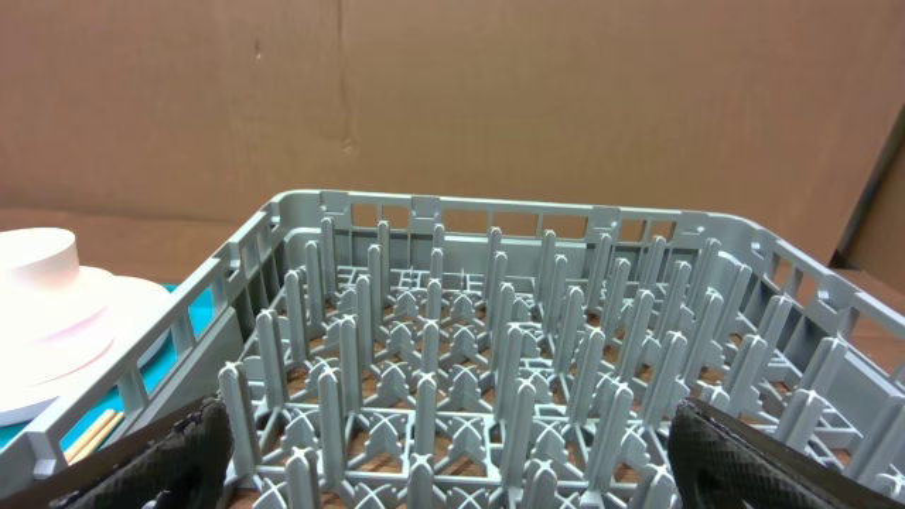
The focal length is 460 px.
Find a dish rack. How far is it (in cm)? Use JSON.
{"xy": [454, 348], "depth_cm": 37.8}
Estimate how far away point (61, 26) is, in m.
0.537
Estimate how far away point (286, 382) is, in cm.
32.1
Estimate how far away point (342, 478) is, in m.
0.266
